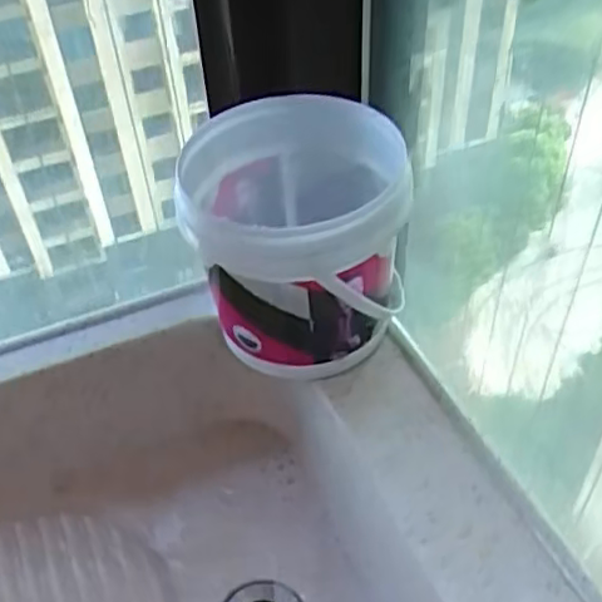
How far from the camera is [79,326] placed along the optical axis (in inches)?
22.43

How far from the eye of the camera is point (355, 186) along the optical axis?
55.8 centimetres

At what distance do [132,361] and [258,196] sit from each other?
161 mm

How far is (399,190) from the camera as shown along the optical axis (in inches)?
17.64

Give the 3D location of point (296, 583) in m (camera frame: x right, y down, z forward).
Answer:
(-0.003, 0.209, 0.544)

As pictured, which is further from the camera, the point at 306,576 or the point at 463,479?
the point at 306,576

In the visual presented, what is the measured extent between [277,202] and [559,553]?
12.16 inches

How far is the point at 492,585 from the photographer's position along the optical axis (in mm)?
414

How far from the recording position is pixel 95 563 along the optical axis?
1.767ft

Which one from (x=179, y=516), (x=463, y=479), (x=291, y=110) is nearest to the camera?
(x=463, y=479)

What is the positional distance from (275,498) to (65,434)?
17.3 centimetres

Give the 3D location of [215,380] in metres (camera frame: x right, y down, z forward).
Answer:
(-0.072, 0.067, 0.625)

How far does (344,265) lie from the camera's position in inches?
17.82

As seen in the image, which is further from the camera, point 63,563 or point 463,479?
point 63,563

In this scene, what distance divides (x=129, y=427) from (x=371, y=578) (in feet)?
0.751

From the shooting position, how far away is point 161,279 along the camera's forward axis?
60.3 cm

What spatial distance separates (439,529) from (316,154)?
0.880 feet

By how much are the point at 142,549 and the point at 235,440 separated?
12.2 cm

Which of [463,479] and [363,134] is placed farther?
[363,134]

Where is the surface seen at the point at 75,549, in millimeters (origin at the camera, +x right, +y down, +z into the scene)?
(-168, 185, 545)

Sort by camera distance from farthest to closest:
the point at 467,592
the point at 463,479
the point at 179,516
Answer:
the point at 179,516
the point at 463,479
the point at 467,592

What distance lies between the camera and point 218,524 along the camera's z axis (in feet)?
1.887

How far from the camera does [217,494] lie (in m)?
0.596
